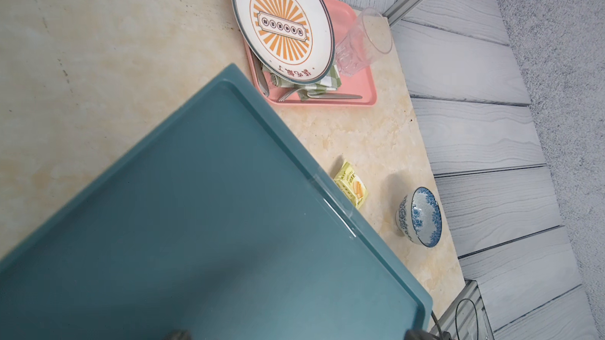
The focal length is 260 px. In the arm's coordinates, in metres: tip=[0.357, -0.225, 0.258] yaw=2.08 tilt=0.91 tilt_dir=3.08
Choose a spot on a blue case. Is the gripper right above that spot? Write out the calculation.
Blue case: pixel (214, 239)
Where the gripper would land: (261, 325)
Error right in the image ≈ -0.024 m
Error up in the image ≈ 0.034 m
Image right, in the arm's axes = (cos(yaw), sin(yaw)) = (cos(2.08), sin(2.08)) = (-0.487, 0.873)
Image up, in the arm's axes = (-sin(yaw), cos(yaw)) = (-0.873, -0.487)
Move = error right × image right + error up × image up = -0.024 × (-0.487, 0.873) + 0.034 × (-0.873, -0.487) = (-0.018, -0.038) m
Goal = tip + move = (0.357, -0.225) + (-0.018, -0.038) = (0.339, -0.263) m
Distance to move = √((-0.018)² + (-0.038)²) = 0.042 m
Lined up (within 0.02 m)? 0.042 ≥ 0.02, so no
